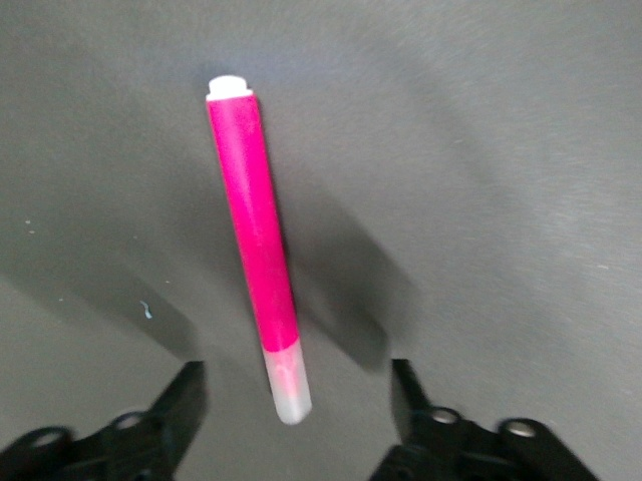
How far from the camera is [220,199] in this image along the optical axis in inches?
5.64

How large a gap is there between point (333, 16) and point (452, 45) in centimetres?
3.8

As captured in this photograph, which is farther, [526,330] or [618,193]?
[526,330]

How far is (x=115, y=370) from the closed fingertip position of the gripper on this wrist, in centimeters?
8.6

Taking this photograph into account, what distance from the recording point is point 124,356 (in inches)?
6.82

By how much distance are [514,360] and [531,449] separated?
0.067m

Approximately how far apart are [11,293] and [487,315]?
19.9 cm

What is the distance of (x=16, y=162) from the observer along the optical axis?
14.5 cm

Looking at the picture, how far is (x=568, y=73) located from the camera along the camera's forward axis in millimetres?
118

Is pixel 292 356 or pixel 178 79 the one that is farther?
pixel 292 356

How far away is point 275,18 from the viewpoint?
0.120 metres

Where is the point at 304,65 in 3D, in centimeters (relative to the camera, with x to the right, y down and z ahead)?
(-0.6, -5.8, 12.4)

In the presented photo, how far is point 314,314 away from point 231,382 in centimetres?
5.3

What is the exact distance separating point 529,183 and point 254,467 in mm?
177

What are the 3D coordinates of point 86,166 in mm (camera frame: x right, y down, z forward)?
(-88, -29, 143)

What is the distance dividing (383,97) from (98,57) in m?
0.096

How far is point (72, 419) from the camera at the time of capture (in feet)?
0.624

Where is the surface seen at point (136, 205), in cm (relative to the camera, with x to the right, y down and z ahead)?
(-7.1, -1.5, 14.7)

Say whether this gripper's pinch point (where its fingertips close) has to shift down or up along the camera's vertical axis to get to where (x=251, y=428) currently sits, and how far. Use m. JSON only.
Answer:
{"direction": "down", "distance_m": 0.024}

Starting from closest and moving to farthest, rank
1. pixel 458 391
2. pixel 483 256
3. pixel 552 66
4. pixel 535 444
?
pixel 535 444, pixel 552 66, pixel 483 256, pixel 458 391

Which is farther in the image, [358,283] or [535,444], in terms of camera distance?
[358,283]

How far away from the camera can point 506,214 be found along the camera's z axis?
0.444 feet

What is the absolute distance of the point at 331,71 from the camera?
0.408ft

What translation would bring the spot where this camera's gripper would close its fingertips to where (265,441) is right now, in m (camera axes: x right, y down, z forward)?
(-0.018, 0.031, 0.019)

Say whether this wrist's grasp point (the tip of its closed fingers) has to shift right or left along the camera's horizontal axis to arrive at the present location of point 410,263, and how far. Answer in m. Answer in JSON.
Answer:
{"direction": "right", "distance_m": 0.043}

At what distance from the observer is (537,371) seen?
15.6cm

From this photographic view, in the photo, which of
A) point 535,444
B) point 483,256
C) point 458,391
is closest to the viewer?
point 535,444
